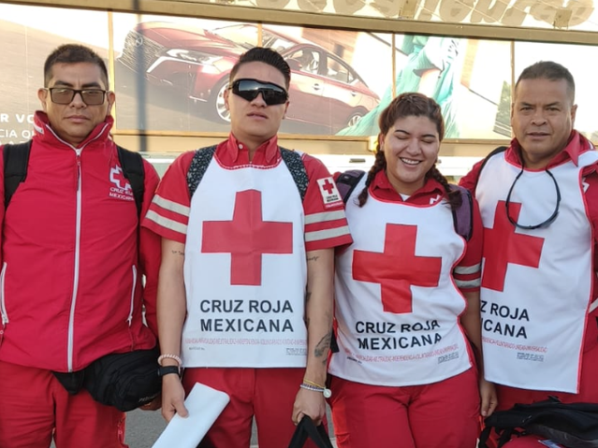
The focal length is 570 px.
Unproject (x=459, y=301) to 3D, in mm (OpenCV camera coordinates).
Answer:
(620, 299, 2197)

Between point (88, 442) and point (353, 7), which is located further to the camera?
point (353, 7)

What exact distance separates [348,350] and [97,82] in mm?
1402

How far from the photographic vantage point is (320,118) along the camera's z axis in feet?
28.9

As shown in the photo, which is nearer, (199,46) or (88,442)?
(88,442)

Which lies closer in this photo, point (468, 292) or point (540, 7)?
point (468, 292)

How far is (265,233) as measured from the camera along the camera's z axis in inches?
79.4

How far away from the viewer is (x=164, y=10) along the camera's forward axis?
800 centimetres

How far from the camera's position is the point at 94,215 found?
82.7 inches

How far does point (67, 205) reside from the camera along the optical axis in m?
2.08

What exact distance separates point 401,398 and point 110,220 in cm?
127

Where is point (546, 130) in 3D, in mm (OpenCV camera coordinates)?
(970, -366, 2229)

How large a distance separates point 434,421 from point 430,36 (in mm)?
8131

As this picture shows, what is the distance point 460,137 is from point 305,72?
2793mm

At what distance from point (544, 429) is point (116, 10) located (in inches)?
308

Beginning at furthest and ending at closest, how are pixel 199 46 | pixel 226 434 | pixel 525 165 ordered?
1. pixel 199 46
2. pixel 525 165
3. pixel 226 434

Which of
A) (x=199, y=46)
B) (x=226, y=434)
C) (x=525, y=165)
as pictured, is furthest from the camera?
(x=199, y=46)

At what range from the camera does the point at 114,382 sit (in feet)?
6.52

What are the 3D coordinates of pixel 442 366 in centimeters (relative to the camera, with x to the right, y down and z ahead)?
(53, 53, 213)

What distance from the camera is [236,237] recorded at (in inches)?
79.4

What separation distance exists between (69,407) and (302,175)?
3.97 ft

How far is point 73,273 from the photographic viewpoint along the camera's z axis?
6.70 ft

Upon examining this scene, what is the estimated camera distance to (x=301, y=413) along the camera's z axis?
195 centimetres
